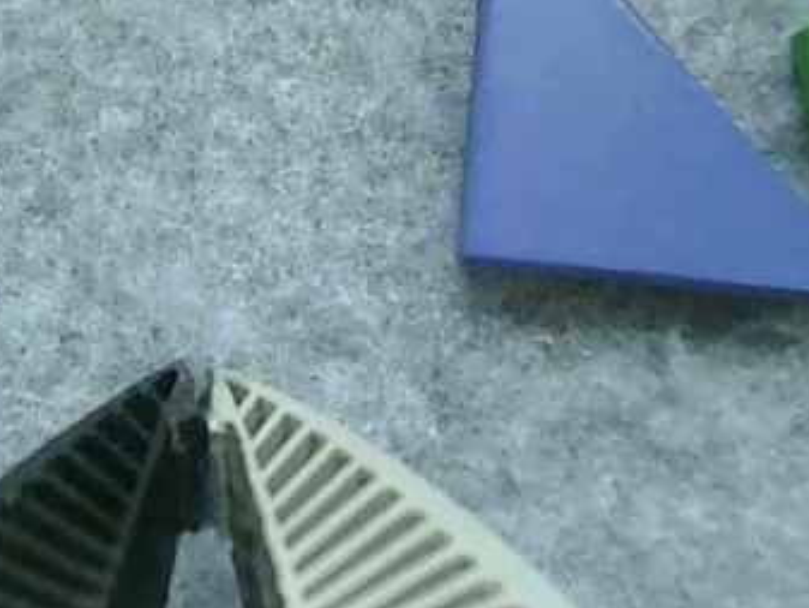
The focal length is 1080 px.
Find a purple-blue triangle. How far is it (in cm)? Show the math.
Pixel: (610, 169)
Edge pixels: (483, 264), (696, 77)
Size in pixels = sqrt((696 - 483)^2 + (264 - 77)^2) = 283 px
Real size ≈ 3.2 cm
Distance from the camera = focal length * real size / size in pixels = 1080 * 3.2 / 283 = 12.2 cm
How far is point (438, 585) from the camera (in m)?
0.088
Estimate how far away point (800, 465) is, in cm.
12.8
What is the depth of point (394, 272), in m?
0.133
